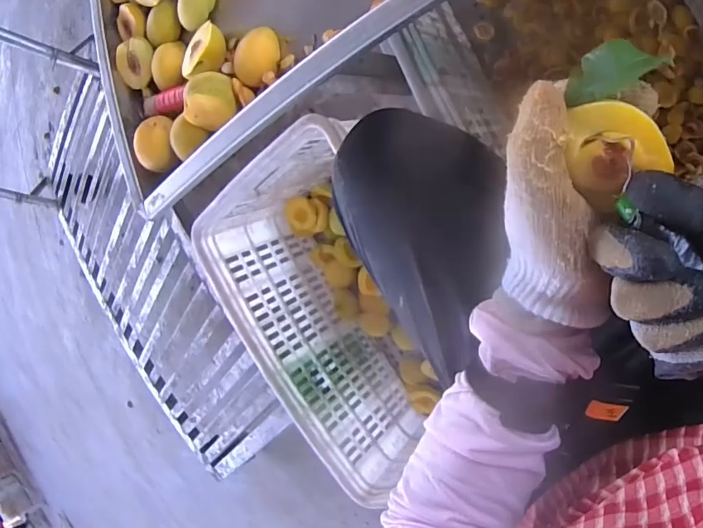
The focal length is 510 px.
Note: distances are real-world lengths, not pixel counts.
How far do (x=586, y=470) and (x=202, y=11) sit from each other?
1.841 feet

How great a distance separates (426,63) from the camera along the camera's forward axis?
0.54m

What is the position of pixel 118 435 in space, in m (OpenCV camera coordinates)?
(-1.065, 0.755, 1.974)

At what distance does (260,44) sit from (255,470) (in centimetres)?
122.7

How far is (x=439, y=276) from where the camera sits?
479 millimetres

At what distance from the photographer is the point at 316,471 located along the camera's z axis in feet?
3.94

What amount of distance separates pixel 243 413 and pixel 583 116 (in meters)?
0.96

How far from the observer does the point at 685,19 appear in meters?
0.53

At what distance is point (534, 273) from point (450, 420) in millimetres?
118

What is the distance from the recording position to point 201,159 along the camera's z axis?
1.550 feet

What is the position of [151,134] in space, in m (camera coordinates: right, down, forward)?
(-0.232, -0.128, 0.528)

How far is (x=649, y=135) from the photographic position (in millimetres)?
211

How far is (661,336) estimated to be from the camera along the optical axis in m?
0.21

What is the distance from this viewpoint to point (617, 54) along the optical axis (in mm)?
214

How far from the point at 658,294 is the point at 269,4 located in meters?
0.43

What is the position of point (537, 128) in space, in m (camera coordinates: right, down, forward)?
(0.085, -0.063, 0.221)

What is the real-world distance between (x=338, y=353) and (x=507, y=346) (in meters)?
0.66

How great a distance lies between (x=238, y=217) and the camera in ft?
2.70
